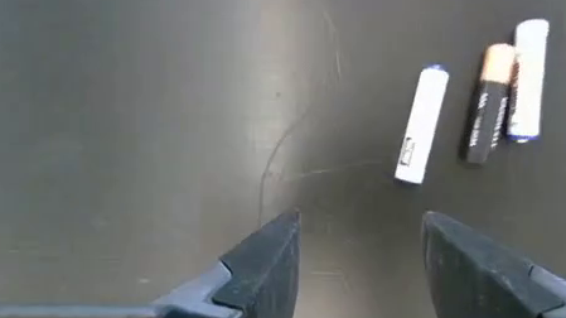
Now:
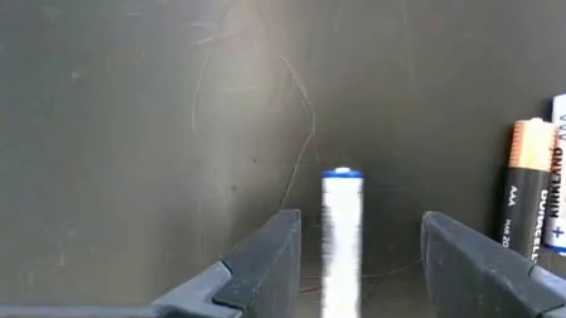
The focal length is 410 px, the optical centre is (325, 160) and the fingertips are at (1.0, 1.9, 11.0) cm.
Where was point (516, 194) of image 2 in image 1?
[485, 100]
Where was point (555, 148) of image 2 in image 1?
[515, 63]
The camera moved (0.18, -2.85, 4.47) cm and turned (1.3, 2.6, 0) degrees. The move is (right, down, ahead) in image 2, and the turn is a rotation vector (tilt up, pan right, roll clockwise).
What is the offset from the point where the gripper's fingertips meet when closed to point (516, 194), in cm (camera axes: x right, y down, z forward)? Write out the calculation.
In image 1: (485, 100)
Lens distortion: small
With the camera's turn undone = (485, 100) rotated by (-1.3, -2.6, 0) degrees = (463, 110)
Shift in y = 110 − 194 = -84 px
Pixels from centre = 110 − 160 = -50 px
Depth = (focal length × move down − pixels from centre × move ahead) ÷ shift = (410 × (-2.85) − (-50) × 4.47) ÷ (-84) = (-1168.5 − (-223.5)) ÷ (-84) = -945 ÷ (-84) = 11.2 cm
Right of the camera = (x − centre x) × depth ÷ focal length = (516 − 325) × 11.2 ÷ 410 = 5.2 cm
Down from the camera = (y − centre y) × depth ÷ focal length = (194 − 160) × 11.2 ÷ 410 = 0.9 cm
From the fingertips = (right, down, depth) − fingertips = (5.2, 0.9, 11.2) − (1.0, 1.9, 11.0) = (4.2, -1.0, 0.2) cm
Between the fingers? maybe
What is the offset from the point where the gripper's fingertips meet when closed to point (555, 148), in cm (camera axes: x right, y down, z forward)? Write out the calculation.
In image 1: (515, 63)
Lens distortion: small
With the camera's turn undone = (515, 63) rotated by (-1.3, -2.6, 0) degrees = (492, 75)
Shift in y = 75 − 148 = -73 px
Pixels from centre = 75 − 160 = -85 px
Depth = (focal length × move down − pixels from centre × move ahead) ÷ shift = (410 × (-2.85) − (-85) × 4.47) ÷ (-73) = (-1168.5 − (-379.95)) ÷ (-73) = -788.55 ÷ (-73) = 10.8 cm
Right of the camera = (x − centre x) × depth ÷ focal length = (555 − 325) × 10.8 ÷ 410 = 6.1 cm
Down from the camera = (y − centre y) × depth ÷ focal length = (148 − 160) × 10.8 ÷ 410 = -0.3 cm
From the fingertips = (right, down, depth) − fingertips = (6.1, -0.3, 10.8) − (1.0, 1.9, 11.0) = (5.1, -2.2, -0.2) cm
Between the fingers? no
